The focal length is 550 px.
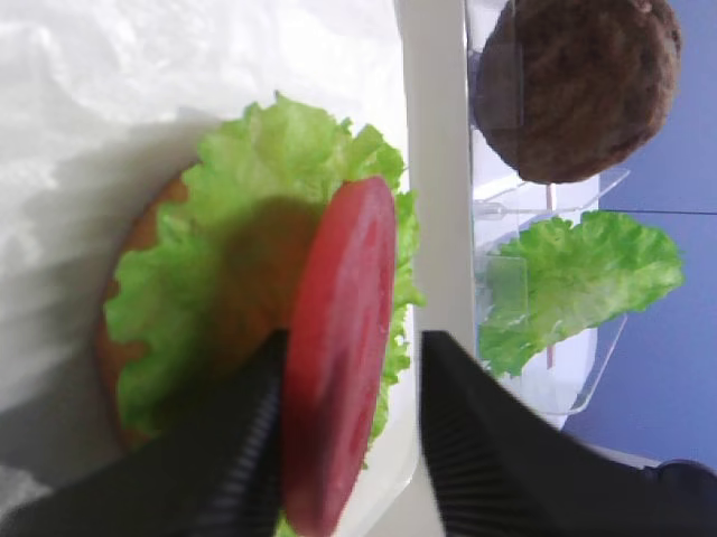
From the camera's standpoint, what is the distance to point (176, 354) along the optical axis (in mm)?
110

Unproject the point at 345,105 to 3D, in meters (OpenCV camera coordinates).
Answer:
(-0.005, -0.047, 0.187)

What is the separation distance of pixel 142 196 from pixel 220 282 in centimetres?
2.8

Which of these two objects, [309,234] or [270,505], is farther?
[309,234]

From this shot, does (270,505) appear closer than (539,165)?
Yes

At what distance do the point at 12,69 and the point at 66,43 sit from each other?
1.3 cm

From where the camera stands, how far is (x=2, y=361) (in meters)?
0.104

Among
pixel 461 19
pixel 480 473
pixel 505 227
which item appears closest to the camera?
pixel 480 473

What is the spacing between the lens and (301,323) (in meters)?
0.095

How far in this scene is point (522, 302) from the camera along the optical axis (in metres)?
0.286

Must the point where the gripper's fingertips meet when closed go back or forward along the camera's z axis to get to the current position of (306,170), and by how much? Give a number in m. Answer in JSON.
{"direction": "forward", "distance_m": 0.022}

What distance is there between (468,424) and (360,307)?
0.035 m

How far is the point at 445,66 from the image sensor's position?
21.7 cm

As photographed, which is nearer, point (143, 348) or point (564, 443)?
point (564, 443)

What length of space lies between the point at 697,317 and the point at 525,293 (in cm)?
69.1

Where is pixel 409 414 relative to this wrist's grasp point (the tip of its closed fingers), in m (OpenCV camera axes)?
(0.021, 0.048, 0.122)

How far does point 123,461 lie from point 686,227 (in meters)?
0.893

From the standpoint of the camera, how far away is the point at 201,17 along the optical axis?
137mm

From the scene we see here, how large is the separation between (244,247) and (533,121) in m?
0.179

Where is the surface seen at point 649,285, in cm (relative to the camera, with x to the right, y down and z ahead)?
(15.3, 2.3, 29.3)

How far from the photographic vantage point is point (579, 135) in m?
0.243

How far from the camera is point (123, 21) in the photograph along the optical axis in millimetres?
121

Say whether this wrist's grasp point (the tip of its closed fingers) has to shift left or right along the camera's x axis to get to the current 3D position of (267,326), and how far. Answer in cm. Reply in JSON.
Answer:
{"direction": "left", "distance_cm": 2.4}

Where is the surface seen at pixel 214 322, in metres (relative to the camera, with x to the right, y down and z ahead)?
(-0.031, 0.017, 0.119)

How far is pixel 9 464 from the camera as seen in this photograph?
106mm

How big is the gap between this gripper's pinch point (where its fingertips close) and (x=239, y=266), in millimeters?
37

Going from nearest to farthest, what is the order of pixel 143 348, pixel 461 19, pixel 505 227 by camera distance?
pixel 143 348
pixel 461 19
pixel 505 227
